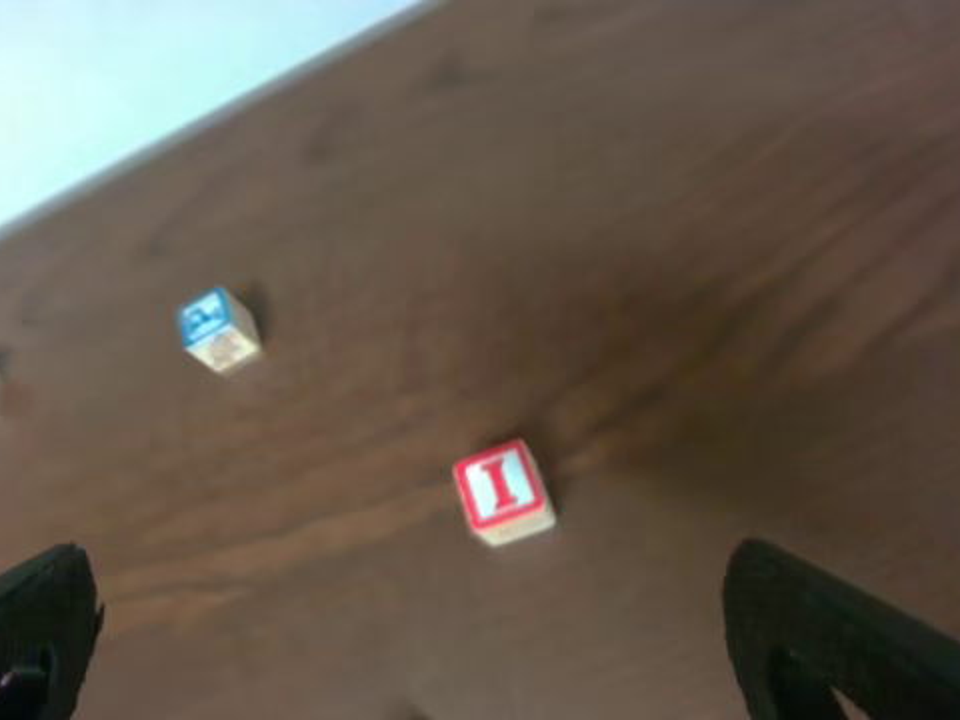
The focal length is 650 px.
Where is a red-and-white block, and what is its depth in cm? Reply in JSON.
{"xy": [497, 477], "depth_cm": 25.4}
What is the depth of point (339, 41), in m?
0.471
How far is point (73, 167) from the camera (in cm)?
50.7
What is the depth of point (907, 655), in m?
0.062
